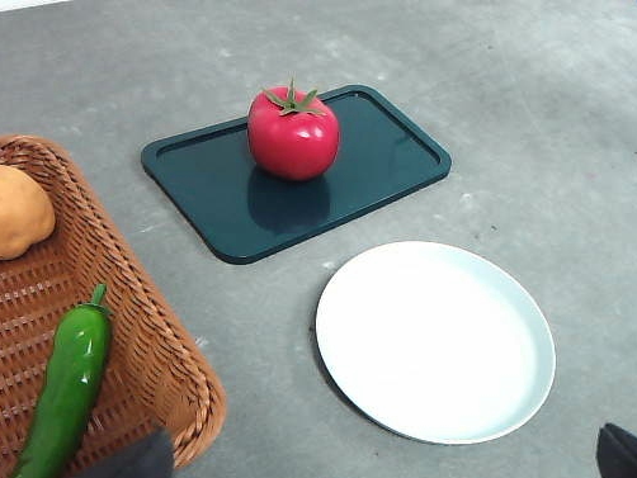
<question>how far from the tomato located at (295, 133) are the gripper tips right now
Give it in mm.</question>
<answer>419 mm</answer>
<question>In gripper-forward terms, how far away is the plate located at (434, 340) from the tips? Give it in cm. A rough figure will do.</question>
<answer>31 cm</answer>
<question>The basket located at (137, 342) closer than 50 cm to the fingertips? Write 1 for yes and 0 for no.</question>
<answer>1</answer>
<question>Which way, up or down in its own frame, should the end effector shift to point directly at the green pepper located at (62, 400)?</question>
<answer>down</answer>
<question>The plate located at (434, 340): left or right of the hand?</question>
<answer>right</answer>
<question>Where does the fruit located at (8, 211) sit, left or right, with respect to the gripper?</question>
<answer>left</answer>
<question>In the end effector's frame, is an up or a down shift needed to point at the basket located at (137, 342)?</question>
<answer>down</answer>
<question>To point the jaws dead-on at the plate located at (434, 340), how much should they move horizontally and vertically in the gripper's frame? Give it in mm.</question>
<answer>right by 36 mm, down by 115 mm</answer>
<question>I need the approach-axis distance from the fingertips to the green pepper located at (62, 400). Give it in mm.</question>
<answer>190 mm</answer>
